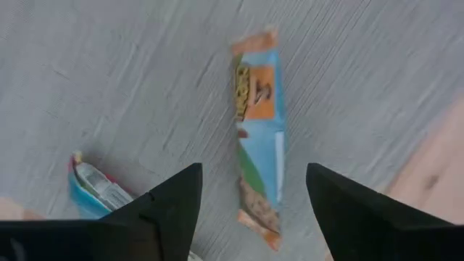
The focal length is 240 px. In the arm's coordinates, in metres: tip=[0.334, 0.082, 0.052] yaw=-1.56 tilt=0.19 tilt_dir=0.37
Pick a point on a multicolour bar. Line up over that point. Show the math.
Multicolour bar: at (258, 163)
Spot straight below the gripper: (253, 144)
Gap right in the picture ≈ 0.004 m
Gap up in the picture ≈ -0.013 m
Picture right, in the arm's axes = (cos(yaw), sin(yaw)) = (cos(-1.56), sin(-1.56)) = (0.011, -1.000)
Picture up, in the arm's axes = (-sin(yaw), cos(yaw)) = (1.000, 0.011)
Move = gap right × picture right + gap up × picture up = 0.004 × (0.011, -1.000) + (-0.013) × (1.000, 0.011) = (-0.013, -0.004) m
Goal = tip + move = (0.334, 0.082) + (-0.013, -0.004) = (0.321, 0.078) m
Length of the move = √((-0.013)² + (-0.004)²) = 0.014 m
Lined up before the move (within 0.02 m)? 0.014 < 0.02, so yes
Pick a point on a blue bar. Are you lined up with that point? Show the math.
Blue bar: at (98, 190)
Spot straight below the gripper: (253, 144)
Gap right in the picture ≈ -0.122 m
Gap up in the picture ≈ -0.042 m
Picture right, in the arm's axes = (cos(yaw), sin(yaw)) = (cos(-1.56), sin(-1.56)) = (0.011, -1.000)
Picture up, in the arm's axes = (-sin(yaw), cos(yaw)) = (1.000, 0.011)
Move = gap right × picture right + gap up × picture up = -0.122 × (0.011, -1.000) + (-0.042) × (1.000, 0.011) = (-0.043, 0.122) m
Goal = tip + move = (0.334, 0.082) + (-0.043, 0.122) = (0.291, 0.204) m
Length of the move = √((-0.043)² + 0.122²) = 0.129 m
Lined up (within 0.02 m)? 0.129 ≥ 0.02, so no
